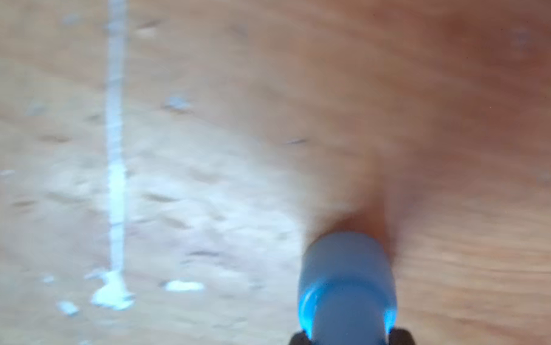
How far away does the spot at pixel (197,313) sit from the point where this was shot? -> approximately 134mm
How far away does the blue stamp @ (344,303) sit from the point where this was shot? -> approximately 97mm
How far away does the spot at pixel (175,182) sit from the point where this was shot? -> approximately 115mm
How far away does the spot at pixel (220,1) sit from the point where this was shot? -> approximately 92mm
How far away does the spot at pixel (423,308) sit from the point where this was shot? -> approximately 124mm
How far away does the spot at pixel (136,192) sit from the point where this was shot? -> approximately 117mm
